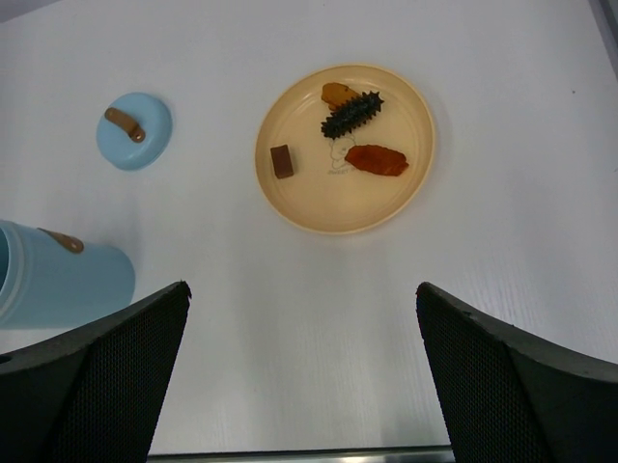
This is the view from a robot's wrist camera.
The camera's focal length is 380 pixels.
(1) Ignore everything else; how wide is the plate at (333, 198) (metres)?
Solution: 0.200 metres
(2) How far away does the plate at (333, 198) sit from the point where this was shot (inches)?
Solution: 16.7 inches
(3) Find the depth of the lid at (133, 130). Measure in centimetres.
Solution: 48.7 centimetres
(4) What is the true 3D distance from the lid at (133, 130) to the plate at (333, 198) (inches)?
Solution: 11.0 inches
